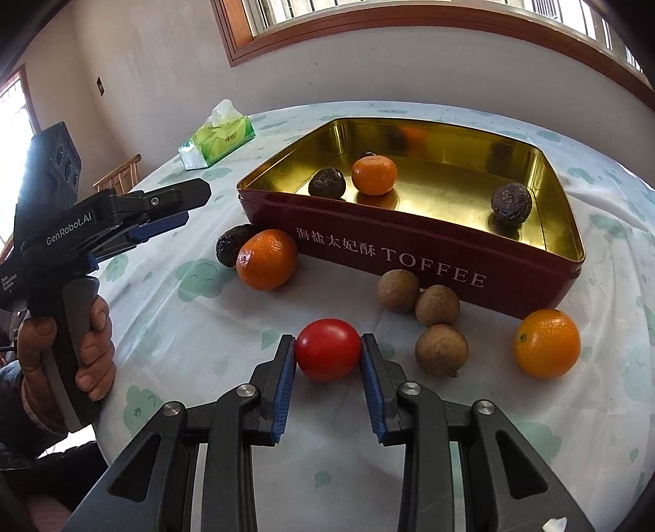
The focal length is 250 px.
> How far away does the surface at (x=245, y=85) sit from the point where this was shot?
716 mm
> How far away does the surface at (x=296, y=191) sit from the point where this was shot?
243 mm
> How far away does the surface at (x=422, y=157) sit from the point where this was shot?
246 mm
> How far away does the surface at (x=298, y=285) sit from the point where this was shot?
166 mm
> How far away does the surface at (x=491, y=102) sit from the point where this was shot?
411 mm
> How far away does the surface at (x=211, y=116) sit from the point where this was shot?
374 mm
